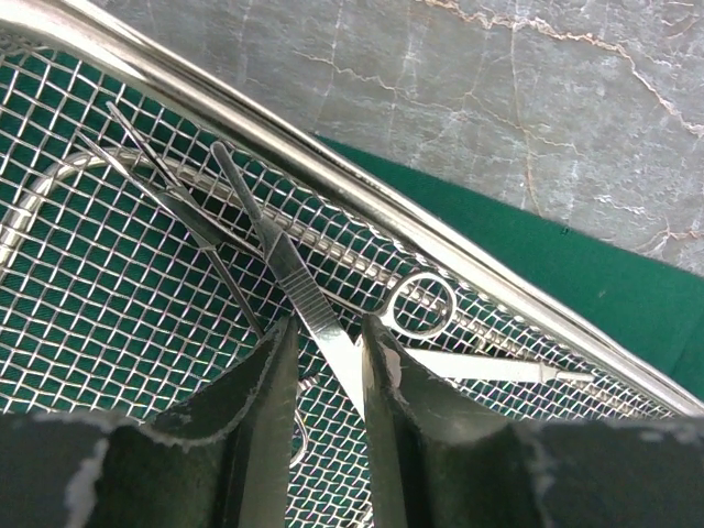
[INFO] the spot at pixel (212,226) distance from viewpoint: 13.9 cm
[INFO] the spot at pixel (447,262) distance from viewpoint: 16.1 cm
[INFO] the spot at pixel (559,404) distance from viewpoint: 21.8 cm
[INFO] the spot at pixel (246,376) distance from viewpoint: 9.4 cm
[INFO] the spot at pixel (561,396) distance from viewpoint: 21.7 cm
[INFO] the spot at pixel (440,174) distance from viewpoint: 16.2 cm
